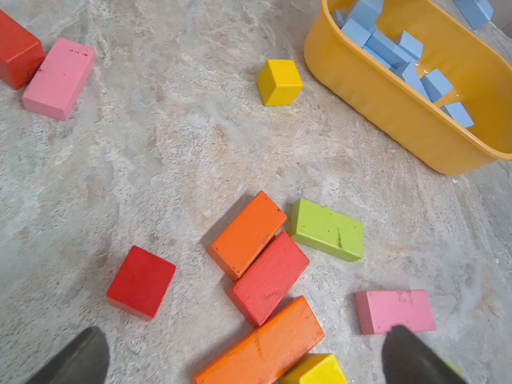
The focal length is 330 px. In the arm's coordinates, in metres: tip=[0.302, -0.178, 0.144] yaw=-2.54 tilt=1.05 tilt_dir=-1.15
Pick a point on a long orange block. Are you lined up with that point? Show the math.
Long orange block: at (237, 377)
Going straight down, the gripper lands at: (182, 351)
Offset right in the image ≈ 0.031 m
Offset up in the image ≈ -0.013 m
Image right, in the arm's axes = (cos(yaw), sin(yaw)) = (cos(-2.54), sin(-2.54)) = (-0.824, -0.566)
Image up, in the arm's axes = (-sin(yaw), cos(yaw)) = (0.566, -0.824)
Move = offset right · image right + offset up · image up = 0.031 · (-0.824, -0.566) + (-0.013) · (0.566, -0.824) = (-0.033, -0.007) m
Goal = tip + move = (0.302, -0.178) + (-0.033, -0.007) = (0.269, -0.185) m
Length of the move = √((-0.033)² + (-0.007)²) = 0.034 m
Lined up (within 0.02 m)? 0.034 ≥ 0.02, so no
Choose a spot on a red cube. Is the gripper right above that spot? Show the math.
Red cube: at (144, 275)
Going straight down, the gripper lands at: (182, 351)
Offset right in the image ≈ -0.029 m
Offset up in the image ≈ 0.033 m
Image right, in the arm's axes = (cos(yaw), sin(yaw)) = (cos(-2.54), sin(-2.54)) = (-0.824, -0.566)
Image up, in the arm's axes = (-sin(yaw), cos(yaw)) = (0.566, -0.824)
Move = offset right · image right + offset up · image up = -0.029 · (-0.824, -0.566) + 0.033 · (0.566, -0.824) = (0.043, -0.011) m
Goal = tip + move = (0.302, -0.178) + (0.043, -0.011) = (0.345, -0.189) m
Length of the move = √(0.043² + (-0.011)²) = 0.044 m
Lined up (within 0.02 m)? 0.044 ≥ 0.02, so no
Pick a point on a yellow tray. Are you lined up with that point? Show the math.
Yellow tray: at (456, 150)
Going straight down, the gripper lands at: (182, 351)
Offset right in the image ≈ 0.233 m
Offset up in the image ≈ 0.152 m
Image right, in the arm's axes = (cos(yaw), sin(yaw)) = (cos(-2.54), sin(-2.54)) = (-0.824, -0.566)
Image up, in the arm's axes = (-sin(yaw), cos(yaw)) = (0.566, -0.824)
Move = offset right · image right + offset up · image up = 0.233 · (-0.824, -0.566) + 0.152 · (0.566, -0.824) = (-0.106, -0.257) m
Goal = tip + move = (0.302, -0.178) + (-0.106, -0.257) = (0.196, -0.435) m
Length of the move = √((-0.106)² + (-0.257)²) = 0.278 m
Lined up (within 0.02 m)? 0.278 ≥ 0.02, so no
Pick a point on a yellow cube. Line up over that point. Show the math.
Yellow cube: at (279, 78)
Going straight down, the gripper lands at: (182, 351)
Offset right in the image ≈ 0.059 m
Offset up in the image ≈ 0.192 m
Image right, in the arm's axes = (cos(yaw), sin(yaw)) = (cos(-2.54), sin(-2.54)) = (-0.824, -0.566)
Image up, in the arm's axes = (-sin(yaw), cos(yaw)) = (0.566, -0.824)
Move = offset right · image right + offset up · image up = 0.059 · (-0.824, -0.566) + 0.192 · (0.566, -0.824) = (0.060, -0.192) m
Goal = tip + move = (0.302, -0.178) + (0.060, -0.192) = (0.362, -0.370) m
Length of the move = √(0.060² + (-0.192)²) = 0.201 m
Lined up before the move (within 0.02 m)? 0.201 ≥ 0.02, so no
